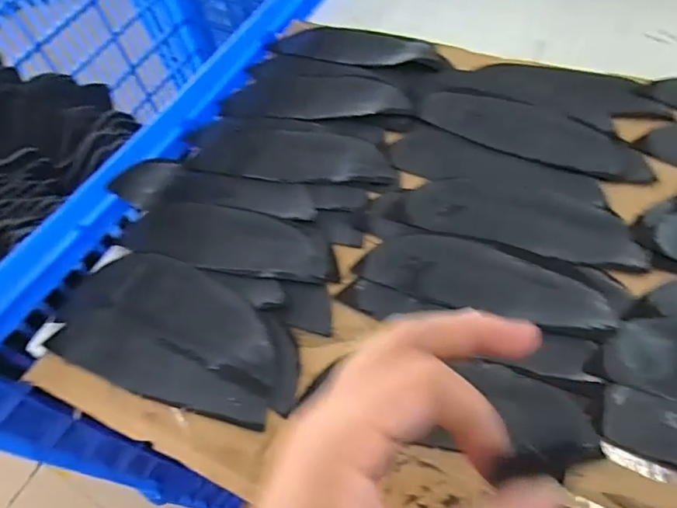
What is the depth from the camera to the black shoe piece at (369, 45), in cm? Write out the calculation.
Edge pixels: (275, 41), (448, 65)
Physical size parallel to the image plane ≈ 14.1 cm
Size in pixels = √((448 − 275)² + (65 − 41)²) = 175 px
Focal length ≈ 520 px
Distance = focal length × physical size ÷ size in pixels = 520 × 14.1 ÷ 175 = 41.9 cm
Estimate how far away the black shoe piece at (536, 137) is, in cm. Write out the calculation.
Edge pixels: (422, 106), (648, 166)
Physical size parallel to the image plane ≈ 16.0 cm
Size in pixels = √((648 − 422)² + (166 − 106)²) = 234 px
Distance = focal length × physical size ÷ size in pixels = 520 × 16.0 ÷ 234 = 35.6 cm
